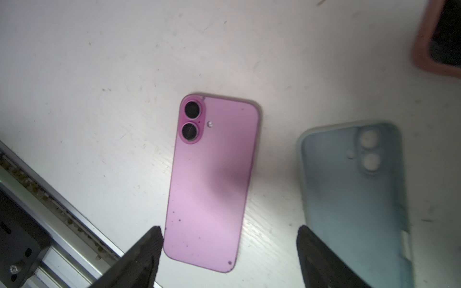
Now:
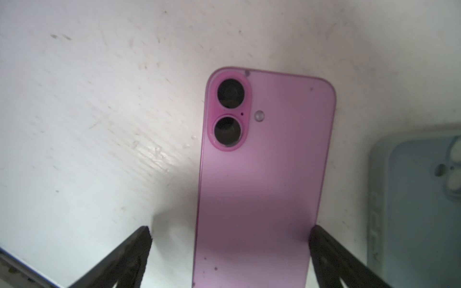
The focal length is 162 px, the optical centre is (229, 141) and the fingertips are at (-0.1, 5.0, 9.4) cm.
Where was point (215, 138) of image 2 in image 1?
[182, 135]
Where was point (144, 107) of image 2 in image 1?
[148, 124]
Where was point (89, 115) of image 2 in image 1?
[120, 131]
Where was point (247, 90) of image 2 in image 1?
[202, 108]
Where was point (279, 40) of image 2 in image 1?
[224, 76]
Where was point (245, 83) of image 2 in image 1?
[201, 104]
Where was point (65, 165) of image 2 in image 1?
[108, 160]
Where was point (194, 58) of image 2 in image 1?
[174, 92]
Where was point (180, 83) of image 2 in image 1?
[167, 108]
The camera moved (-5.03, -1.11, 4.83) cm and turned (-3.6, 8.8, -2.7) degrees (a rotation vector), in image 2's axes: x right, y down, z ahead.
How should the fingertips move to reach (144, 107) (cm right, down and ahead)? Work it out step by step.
In image 1: (148, 124)
Lens distortion: small
With the camera's turn undone = (148, 124) rotated by (3.6, -8.8, 2.7) degrees = (114, 107)
Disparity in x = 114 - 144 = -30 px
Pixels from centre = 114 - 229 = -115 px
Depth = (focal length * move right - pixels from centre * move ahead) / disparity = (162 * (-5.03) - (-115) * 4.83) / (-30) = (-814.86 - (-555.45)) / (-30) = -259.41 / (-30) = 8.6 cm
Right of the camera = (x - centre x) * depth / focal length = (144 - 229) * 8.6 / 162 = -4.5 cm
Down from the camera = (y - centre y) * depth / focal length = (107 - 141) * 8.6 / 162 = -1.8 cm
Offset = (right, down, depth) - fingertips = (-4.5, -1.8, 8.6) - (-0.1, 5.0, 9.4) = (-4.4, -6.8, -0.8) cm
Between the fingers? no
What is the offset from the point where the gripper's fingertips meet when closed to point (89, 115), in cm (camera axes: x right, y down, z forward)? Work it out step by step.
In image 1: (120, 131)
Lens distortion: small
With the camera's turn undone = (120, 131) rotated by (3.6, -8.8, 2.7) degrees = (79, 112)
Disparity in x = 79 - 89 = -10 px
Pixels from centre = 79 - 229 = -150 px
Depth = (focal length * move right - pixels from centre * move ahead) / disparity = (162 * (-5.03) - (-150) * 4.83) / (-10) = (-814.86 - (-724.5)) / (-10) = -90.36 / (-10) = 9.0 cm
Right of the camera = (x - centre x) * depth / focal length = (89 - 229) * 9.0 / 162 = -7.8 cm
Down from the camera = (y - centre y) * depth / focal length = (115 - 141) * 9.0 / 162 = -1.4 cm
Offset = (right, down, depth) - fingertips = (-7.8, -1.4, 9.0) - (-0.1, 5.0, 9.4) = (-7.7, -6.4, -0.4) cm
Between the fingers? no
